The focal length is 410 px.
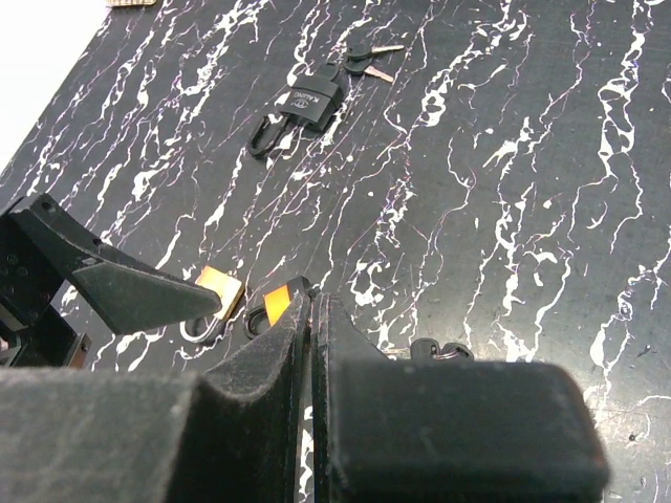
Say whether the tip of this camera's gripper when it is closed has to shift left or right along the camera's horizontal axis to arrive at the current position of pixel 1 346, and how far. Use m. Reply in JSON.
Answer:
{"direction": "left", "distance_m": 0.159}

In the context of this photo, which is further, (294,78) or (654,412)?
(294,78)

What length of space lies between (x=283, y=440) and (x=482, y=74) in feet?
1.404

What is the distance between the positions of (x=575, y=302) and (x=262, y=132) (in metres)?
0.354

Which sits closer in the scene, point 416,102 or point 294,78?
point 416,102

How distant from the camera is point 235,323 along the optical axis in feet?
1.292

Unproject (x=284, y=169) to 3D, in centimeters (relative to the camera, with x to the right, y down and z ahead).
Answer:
(-5.5, -9.2, 44.0)

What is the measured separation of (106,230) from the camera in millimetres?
485

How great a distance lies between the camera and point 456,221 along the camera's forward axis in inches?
14.36

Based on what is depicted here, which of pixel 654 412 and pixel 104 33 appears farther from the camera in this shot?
pixel 104 33

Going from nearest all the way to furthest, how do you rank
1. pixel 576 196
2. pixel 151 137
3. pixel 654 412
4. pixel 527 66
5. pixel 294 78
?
pixel 654 412, pixel 576 196, pixel 527 66, pixel 294 78, pixel 151 137

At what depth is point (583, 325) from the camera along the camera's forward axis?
1.008 ft

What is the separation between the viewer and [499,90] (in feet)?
1.310

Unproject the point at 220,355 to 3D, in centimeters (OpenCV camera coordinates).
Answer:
(-10.8, 9.4, 38.6)

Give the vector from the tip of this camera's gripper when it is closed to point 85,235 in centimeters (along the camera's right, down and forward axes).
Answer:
(-14.0, -2.9, 9.2)

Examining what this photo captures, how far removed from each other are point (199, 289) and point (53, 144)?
0.476 metres

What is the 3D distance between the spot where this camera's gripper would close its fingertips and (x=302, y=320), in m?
0.028

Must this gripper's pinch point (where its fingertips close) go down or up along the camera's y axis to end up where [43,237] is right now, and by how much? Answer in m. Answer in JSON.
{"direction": "up", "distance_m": 0.027}

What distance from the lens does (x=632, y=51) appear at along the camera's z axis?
37.4 cm

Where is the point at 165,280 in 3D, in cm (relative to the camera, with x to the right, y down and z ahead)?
(-10.5, 1.5, 25.2)

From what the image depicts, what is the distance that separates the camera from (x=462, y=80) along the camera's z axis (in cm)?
41.6

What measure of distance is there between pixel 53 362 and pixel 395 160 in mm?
318

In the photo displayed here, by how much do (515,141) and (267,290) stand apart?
26.8 centimetres

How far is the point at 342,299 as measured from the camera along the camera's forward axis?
0.370 metres

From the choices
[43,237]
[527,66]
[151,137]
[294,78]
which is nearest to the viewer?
[43,237]

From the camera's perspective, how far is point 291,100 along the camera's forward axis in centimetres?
44.0

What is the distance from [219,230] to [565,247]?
1.073 ft
